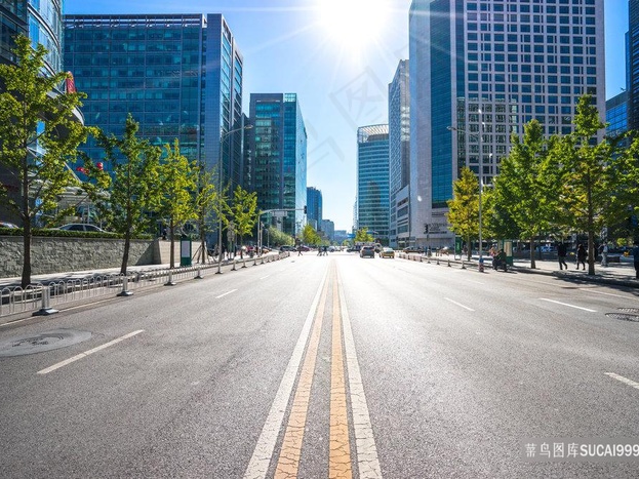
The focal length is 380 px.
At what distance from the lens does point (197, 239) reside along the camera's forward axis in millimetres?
48654

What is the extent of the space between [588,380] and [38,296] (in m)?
15.5

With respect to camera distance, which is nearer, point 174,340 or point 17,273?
point 174,340

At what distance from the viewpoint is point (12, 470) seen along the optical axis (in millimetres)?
2868

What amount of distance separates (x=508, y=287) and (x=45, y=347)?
51.8 ft

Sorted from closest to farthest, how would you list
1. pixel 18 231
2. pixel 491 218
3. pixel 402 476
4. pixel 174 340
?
pixel 402 476 < pixel 174 340 < pixel 18 231 < pixel 491 218

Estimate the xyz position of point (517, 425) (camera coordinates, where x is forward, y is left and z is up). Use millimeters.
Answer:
(3362, -1809, -1693)

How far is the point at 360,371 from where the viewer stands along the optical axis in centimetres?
495

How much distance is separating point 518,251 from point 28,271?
5344 centimetres

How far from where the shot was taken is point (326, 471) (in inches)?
106

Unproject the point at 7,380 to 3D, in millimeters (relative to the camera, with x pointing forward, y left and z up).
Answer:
(4897, 3899, -1761)

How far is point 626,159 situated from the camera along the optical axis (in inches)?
785

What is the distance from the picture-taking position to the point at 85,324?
8.52 m

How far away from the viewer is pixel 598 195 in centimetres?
2142

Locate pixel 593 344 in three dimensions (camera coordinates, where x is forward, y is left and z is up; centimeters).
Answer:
(622, -467, -178)

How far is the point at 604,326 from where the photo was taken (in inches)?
302

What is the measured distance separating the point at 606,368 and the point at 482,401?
2.38 metres

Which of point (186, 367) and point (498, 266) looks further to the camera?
point (498, 266)

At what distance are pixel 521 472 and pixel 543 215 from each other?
2899cm

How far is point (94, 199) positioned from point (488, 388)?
72.7 feet

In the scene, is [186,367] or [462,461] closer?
[462,461]

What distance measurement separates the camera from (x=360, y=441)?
3.13 metres

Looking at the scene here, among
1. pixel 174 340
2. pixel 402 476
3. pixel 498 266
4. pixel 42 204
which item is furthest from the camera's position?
pixel 498 266
